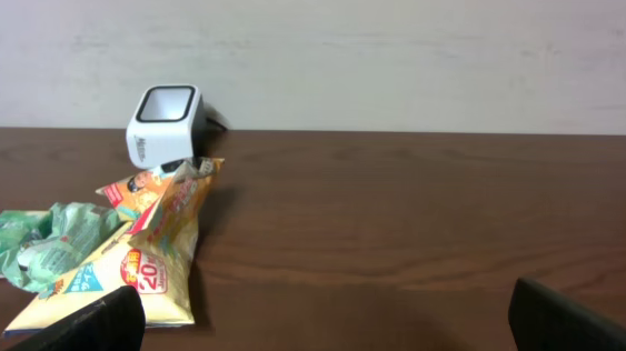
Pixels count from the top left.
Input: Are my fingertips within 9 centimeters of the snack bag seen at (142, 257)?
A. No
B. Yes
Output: A.
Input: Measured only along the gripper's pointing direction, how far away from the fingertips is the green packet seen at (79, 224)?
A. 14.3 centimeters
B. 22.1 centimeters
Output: B.
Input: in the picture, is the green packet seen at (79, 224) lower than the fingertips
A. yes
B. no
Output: B.
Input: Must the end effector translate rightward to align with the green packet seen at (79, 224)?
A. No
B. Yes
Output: A.
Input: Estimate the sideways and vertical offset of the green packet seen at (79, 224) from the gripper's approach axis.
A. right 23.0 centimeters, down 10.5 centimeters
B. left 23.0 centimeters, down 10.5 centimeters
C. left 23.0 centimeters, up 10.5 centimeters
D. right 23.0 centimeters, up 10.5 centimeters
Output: B.
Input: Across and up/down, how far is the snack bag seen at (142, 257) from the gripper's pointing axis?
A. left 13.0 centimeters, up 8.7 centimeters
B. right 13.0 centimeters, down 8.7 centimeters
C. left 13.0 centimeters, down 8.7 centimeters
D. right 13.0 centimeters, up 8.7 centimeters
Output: C.
